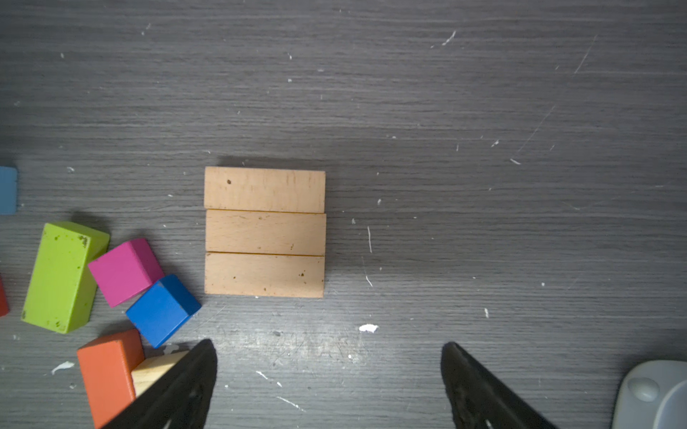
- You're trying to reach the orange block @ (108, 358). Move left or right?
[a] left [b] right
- a
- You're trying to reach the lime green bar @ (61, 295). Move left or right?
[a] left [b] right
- a
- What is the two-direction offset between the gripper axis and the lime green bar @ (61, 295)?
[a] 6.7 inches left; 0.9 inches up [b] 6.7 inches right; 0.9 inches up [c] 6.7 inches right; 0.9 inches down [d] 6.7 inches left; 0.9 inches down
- d
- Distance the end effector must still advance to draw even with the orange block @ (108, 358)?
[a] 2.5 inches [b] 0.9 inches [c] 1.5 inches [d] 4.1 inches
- c
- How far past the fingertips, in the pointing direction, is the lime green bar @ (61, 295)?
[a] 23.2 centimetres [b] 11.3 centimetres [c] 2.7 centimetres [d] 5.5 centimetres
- d
